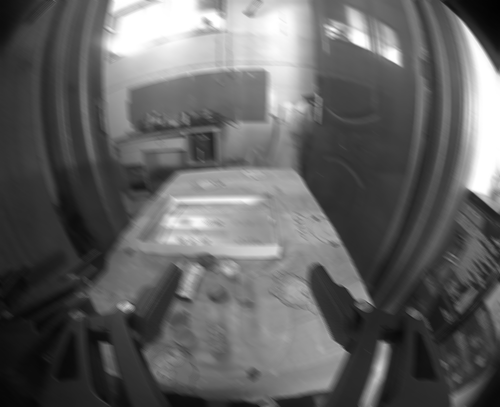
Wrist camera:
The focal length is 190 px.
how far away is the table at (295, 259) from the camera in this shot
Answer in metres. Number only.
0.367
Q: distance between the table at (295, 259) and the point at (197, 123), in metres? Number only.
1.680
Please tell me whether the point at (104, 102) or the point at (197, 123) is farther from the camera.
point at (197, 123)
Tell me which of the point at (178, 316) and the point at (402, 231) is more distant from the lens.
point at (402, 231)
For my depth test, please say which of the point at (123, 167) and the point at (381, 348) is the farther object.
point at (123, 167)
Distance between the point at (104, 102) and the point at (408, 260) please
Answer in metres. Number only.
0.969
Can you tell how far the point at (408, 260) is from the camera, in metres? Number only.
0.442
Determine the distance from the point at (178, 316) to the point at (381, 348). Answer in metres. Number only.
0.318
